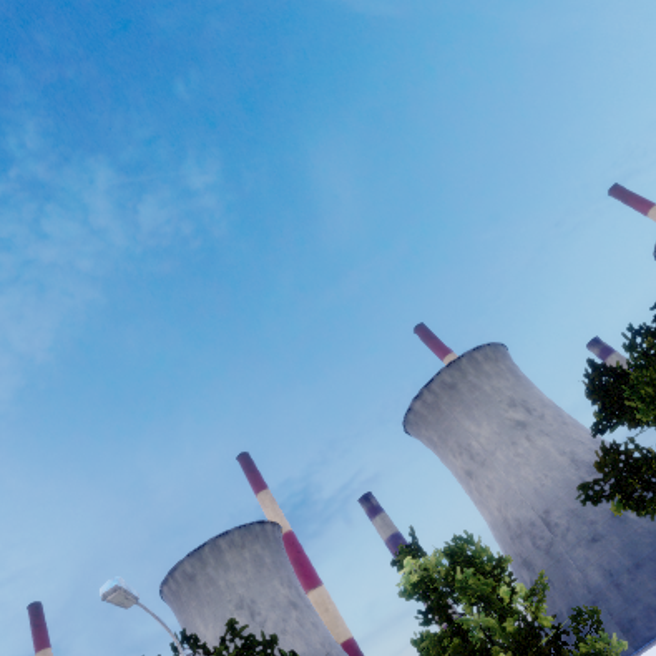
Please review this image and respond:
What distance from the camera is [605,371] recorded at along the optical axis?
17.6 metres

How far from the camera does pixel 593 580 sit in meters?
74.2

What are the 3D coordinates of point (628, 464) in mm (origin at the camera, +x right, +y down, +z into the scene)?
(8141, 3693, 15965)

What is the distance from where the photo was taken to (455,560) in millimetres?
14929

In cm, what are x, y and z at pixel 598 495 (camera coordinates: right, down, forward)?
(763, 476, 1659)

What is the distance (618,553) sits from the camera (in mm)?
73926

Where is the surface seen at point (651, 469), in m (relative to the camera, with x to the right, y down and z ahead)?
(8.54, 3.73, 15.61)

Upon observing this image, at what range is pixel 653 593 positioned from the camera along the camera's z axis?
6942 cm

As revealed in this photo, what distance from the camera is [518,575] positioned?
85.6 metres

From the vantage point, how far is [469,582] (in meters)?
14.5

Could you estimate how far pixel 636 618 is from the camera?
227 feet

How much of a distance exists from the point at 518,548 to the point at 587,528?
11.1m

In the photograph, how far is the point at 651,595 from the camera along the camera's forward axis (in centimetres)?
6941
